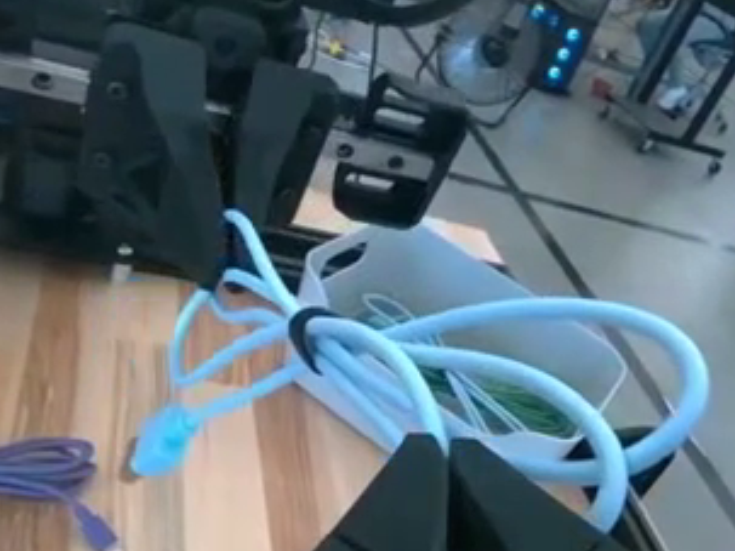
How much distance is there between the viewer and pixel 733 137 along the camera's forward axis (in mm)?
5728

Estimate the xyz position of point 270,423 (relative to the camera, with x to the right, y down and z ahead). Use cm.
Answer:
(-5.8, 8.9, 47.1)

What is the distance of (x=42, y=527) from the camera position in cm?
35.9

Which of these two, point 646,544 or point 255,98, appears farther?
point 646,544

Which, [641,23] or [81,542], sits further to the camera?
[641,23]

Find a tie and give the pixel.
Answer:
(302, 336)

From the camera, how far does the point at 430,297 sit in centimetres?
58.2

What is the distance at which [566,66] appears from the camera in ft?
16.120

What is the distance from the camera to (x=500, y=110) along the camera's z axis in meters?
4.421

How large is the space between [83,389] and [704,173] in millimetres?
5127

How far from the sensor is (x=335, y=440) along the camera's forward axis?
48.0 centimetres

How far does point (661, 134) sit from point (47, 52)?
504.4cm

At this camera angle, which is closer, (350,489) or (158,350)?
(350,489)

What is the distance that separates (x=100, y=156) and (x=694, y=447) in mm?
2444

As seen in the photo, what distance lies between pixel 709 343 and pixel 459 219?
3.514 ft

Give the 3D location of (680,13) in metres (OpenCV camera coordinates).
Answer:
(1.865, -1.554, 4.834)

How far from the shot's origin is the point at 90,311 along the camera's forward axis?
1.634 ft

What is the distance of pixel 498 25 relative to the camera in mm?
4320
